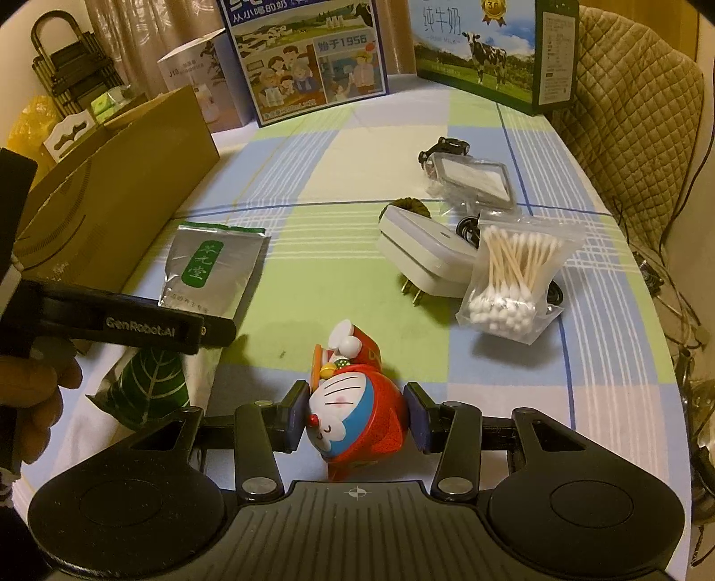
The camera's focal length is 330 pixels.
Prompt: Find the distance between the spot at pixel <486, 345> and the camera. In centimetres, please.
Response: Approx. 18.8 centimeters.

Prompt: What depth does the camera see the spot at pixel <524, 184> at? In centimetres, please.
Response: Approx. 27.8 centimeters.

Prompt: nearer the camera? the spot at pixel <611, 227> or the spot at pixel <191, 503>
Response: The spot at pixel <191, 503>.

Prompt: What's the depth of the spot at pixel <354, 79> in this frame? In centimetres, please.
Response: Approx. 43.6 centimeters.

